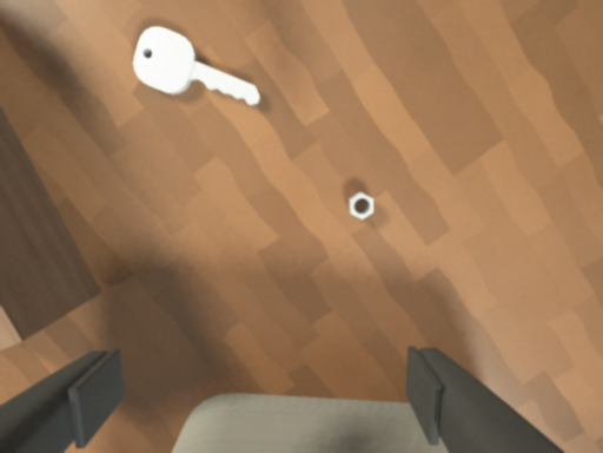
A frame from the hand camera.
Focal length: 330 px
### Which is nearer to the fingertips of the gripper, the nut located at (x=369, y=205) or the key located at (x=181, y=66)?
the nut

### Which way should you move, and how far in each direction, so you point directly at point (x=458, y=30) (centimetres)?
right 7.3 centimetres, up 10.9 centimetres

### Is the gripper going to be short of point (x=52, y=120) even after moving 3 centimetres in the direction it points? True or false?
true

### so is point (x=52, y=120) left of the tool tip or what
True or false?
true

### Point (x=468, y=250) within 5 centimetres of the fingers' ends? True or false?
false

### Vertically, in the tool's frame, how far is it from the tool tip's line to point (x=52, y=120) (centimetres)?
up 7.4 centimetres

